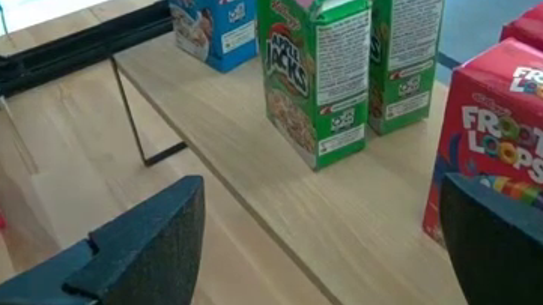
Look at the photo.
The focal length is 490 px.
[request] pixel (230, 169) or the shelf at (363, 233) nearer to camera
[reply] shelf at (363, 233)
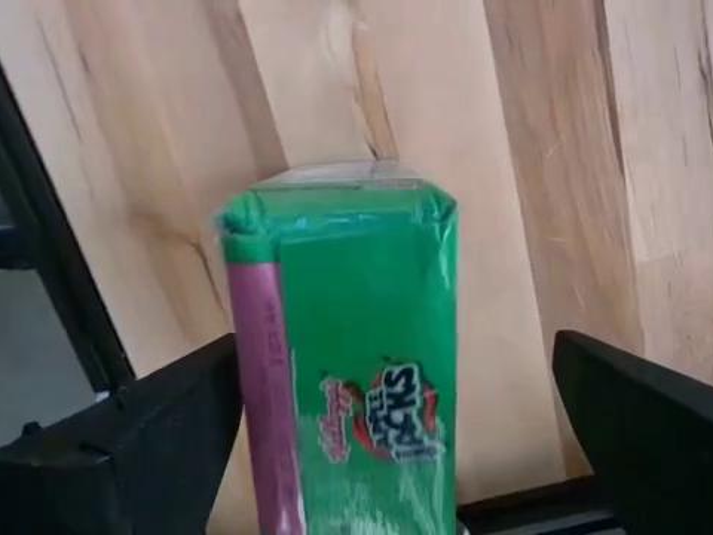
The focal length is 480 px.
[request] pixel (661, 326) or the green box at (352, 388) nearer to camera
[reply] green box at (352, 388)
